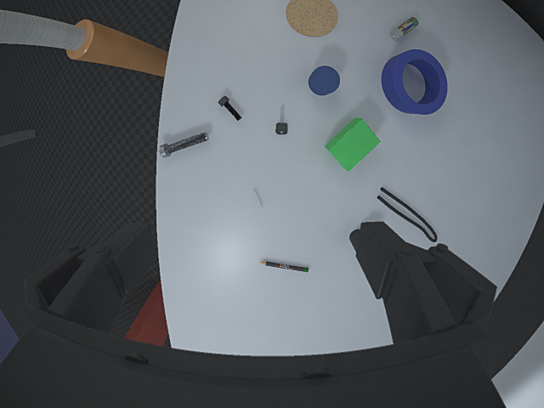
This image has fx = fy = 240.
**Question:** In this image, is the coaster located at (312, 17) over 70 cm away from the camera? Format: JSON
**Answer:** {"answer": false}

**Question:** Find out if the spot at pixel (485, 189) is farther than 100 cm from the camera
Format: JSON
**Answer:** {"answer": false}

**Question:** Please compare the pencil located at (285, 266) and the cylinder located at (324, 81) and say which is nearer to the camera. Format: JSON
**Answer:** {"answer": "cylinder"}

